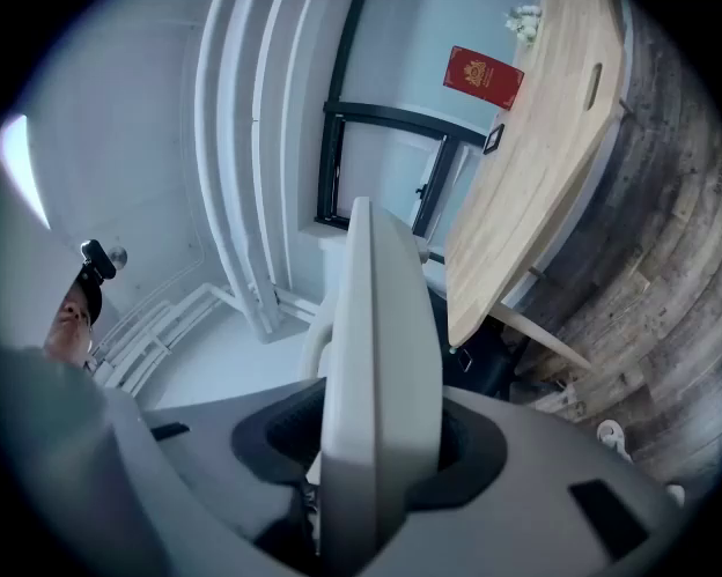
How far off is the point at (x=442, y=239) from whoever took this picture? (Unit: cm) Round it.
132
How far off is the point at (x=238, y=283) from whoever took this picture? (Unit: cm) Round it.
118
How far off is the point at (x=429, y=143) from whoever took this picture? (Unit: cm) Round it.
94
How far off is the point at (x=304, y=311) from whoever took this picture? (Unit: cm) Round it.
168
